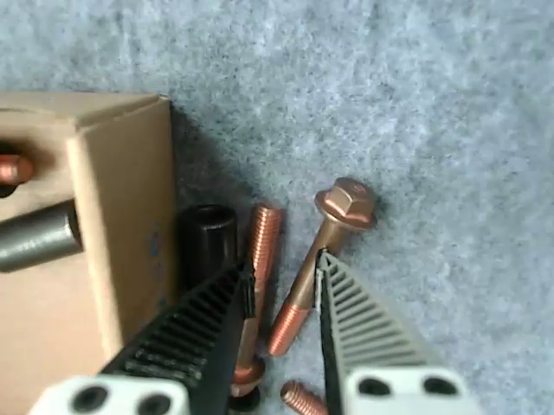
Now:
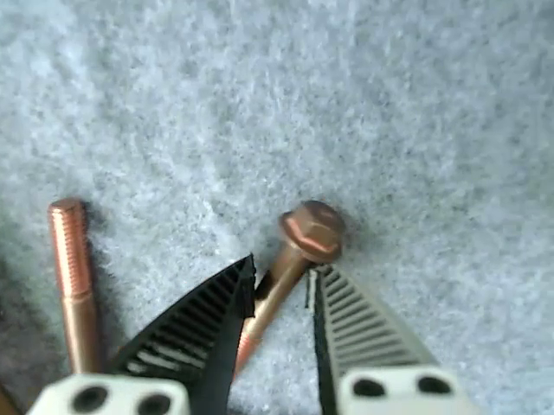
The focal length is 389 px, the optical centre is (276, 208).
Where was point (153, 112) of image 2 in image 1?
[446, 185]
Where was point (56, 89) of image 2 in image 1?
[385, 146]
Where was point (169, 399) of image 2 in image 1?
on the gripper
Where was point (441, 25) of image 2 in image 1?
out of view
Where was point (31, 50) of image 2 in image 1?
[385, 113]
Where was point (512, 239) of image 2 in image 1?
out of view
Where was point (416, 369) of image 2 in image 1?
on the gripper
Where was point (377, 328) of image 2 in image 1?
on the gripper
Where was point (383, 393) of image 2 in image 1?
on the gripper
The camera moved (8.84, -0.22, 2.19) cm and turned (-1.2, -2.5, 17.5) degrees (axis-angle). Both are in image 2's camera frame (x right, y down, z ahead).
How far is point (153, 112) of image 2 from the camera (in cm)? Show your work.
Match in image 1: (446, 185)
Lens distortion: small
Without the rotation = (446, 185) rotated by (1.2, 2.5, -17.5) degrees = (450, 123)
Parallax in x = 450 - 153 = 297 px
Pixels from centre = 450 - 276 = 174 px
Depth = (focal length * move right - pixels from centre * move ahead) / parallax = (389 * 8.84 - 174 * 2.19) / 297 = (3438.76 - 381.06) / 297 = 3057.7 / 297 = 10.3 cm
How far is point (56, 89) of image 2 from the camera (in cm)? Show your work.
Match in image 1: (385, 146)
Lens distortion: small
Without the rotation = (385, 146) rotated by (1.2, 2.5, -17.5) degrees = (378, 104)
Parallax in x = 378 - 56 = 322 px
Pixels from centre = 378 - 276 = 102 px
Depth = (focal length * move right - pixels from centre * move ahead) / parallax = (389 * 8.84 - 102 * 2.19) / 322 = (3438.76 - 223.38) / 322 = 3215.38 / 322 = 10.0 cm
